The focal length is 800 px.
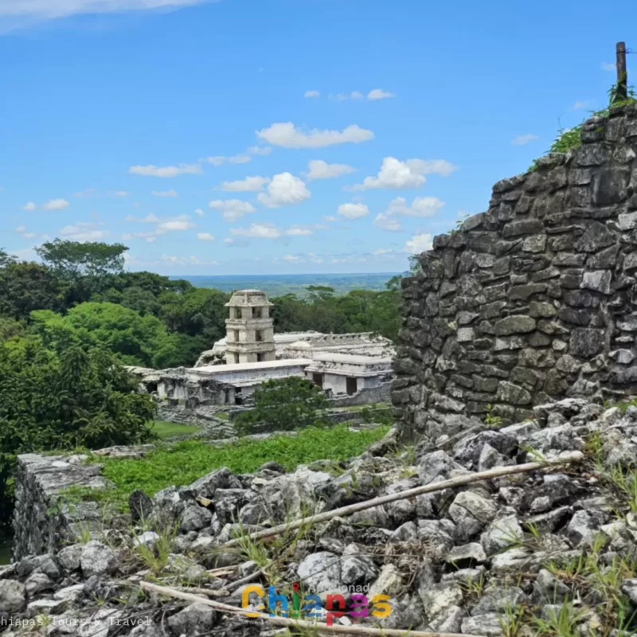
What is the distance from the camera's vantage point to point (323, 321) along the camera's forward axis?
6250 centimetres

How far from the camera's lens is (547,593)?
2.75 meters

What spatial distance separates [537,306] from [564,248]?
460 mm

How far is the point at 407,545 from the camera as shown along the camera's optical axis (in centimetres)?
335

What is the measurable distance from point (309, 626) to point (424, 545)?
68 centimetres

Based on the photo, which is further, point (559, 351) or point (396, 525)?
point (559, 351)

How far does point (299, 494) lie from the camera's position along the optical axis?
407cm

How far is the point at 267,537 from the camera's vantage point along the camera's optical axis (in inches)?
146

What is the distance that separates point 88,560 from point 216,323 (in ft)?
186

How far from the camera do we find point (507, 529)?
3.24 meters

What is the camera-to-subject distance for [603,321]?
5.42 m

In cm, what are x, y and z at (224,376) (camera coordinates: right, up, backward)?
(-443, -271, -3772)

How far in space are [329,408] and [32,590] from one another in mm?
26637

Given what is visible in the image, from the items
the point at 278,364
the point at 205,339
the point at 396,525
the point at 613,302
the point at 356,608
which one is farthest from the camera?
the point at 205,339

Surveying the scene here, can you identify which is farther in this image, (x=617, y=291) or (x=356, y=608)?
(x=617, y=291)

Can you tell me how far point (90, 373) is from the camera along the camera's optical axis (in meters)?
18.3

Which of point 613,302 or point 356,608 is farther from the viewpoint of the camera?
point 613,302

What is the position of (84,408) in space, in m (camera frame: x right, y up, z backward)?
(-5.03, -1.92, -17.22)

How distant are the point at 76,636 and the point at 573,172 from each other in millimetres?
4346

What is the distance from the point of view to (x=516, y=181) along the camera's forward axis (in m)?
5.98

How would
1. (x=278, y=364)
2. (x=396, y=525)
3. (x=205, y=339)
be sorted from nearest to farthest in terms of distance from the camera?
(x=396, y=525) → (x=278, y=364) → (x=205, y=339)

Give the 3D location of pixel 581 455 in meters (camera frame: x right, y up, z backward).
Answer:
(1.23, -0.64, -3.77)

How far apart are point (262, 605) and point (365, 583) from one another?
417 millimetres
